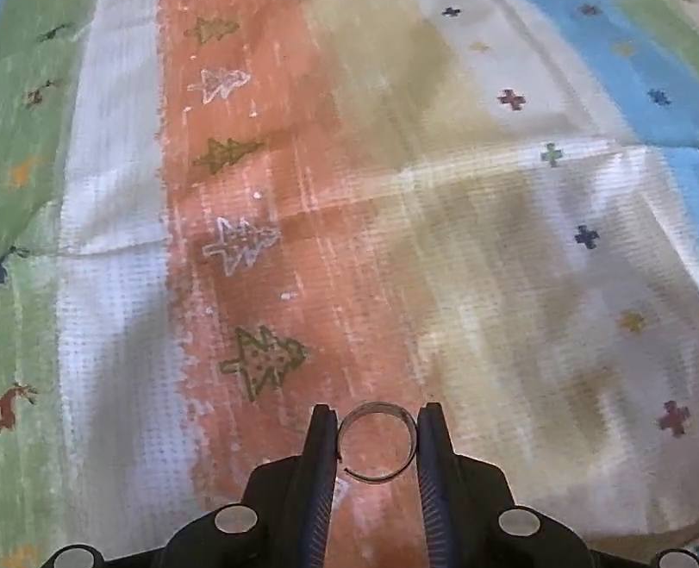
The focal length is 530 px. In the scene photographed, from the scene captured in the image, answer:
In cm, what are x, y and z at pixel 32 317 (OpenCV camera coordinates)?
(-17.0, 1.7, 24.7)

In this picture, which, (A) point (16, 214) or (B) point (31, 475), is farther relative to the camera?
(A) point (16, 214)

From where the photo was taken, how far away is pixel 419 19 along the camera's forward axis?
1.242 feet

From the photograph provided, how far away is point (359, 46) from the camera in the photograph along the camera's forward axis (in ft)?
1.18

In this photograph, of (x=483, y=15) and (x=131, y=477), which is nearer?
(x=131, y=477)

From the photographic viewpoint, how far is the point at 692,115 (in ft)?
1.13

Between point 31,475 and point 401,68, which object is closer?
point 31,475

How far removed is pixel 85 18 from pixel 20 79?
8.2 cm

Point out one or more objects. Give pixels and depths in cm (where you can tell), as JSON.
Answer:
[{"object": "striped patterned cloth", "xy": [281, 209], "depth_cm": 28.9}, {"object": "thin silver ring", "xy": [377, 443]}]

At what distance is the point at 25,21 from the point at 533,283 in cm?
48.9

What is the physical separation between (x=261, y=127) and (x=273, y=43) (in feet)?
0.29

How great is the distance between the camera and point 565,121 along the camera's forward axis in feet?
1.07

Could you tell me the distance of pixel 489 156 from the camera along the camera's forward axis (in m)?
0.31

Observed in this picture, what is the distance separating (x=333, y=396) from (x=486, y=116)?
20.4 centimetres

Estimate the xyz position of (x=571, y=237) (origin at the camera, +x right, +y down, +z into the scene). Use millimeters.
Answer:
(126, -27, 283)

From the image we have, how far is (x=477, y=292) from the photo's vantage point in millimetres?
267

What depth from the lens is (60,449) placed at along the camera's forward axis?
216mm

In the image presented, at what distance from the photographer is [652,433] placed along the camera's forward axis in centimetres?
22.7
